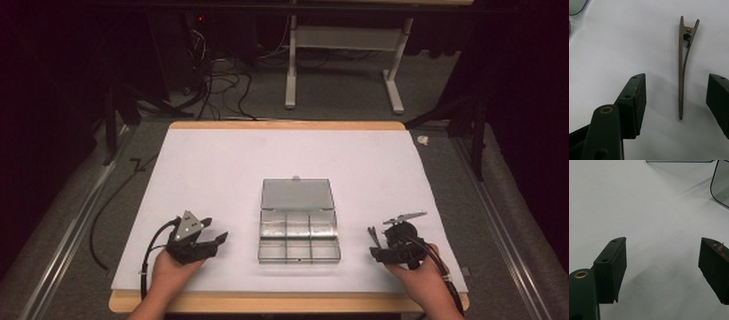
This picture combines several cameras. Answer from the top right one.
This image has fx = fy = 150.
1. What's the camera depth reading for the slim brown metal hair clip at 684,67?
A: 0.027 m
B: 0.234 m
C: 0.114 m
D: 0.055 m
C
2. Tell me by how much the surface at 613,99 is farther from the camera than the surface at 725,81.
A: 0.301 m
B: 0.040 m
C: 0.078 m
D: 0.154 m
B
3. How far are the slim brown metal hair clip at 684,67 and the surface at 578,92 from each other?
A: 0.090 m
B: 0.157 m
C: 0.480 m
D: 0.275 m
A
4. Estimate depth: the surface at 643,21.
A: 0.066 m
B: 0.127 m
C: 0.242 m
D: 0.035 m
B
